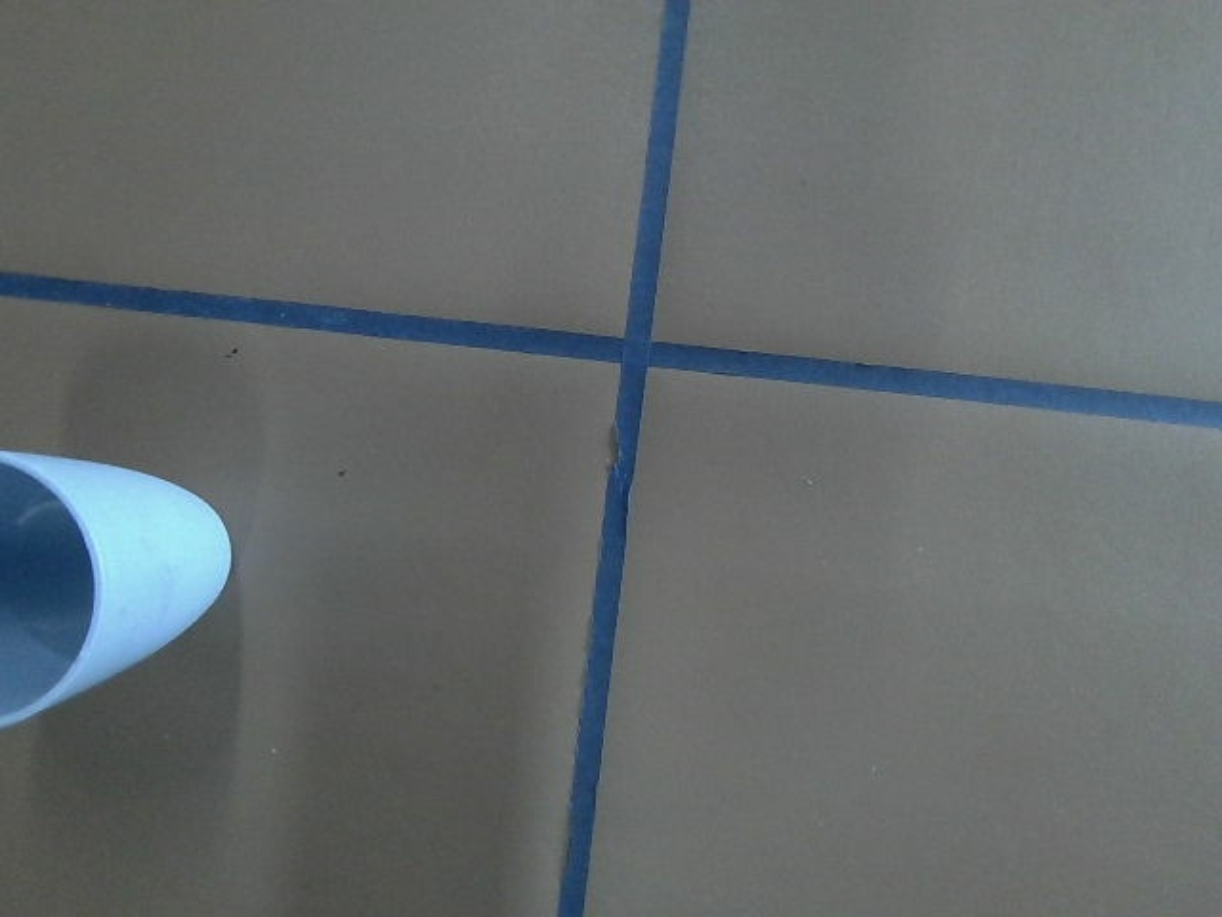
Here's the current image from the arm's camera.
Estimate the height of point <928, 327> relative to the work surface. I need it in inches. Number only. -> 0.0
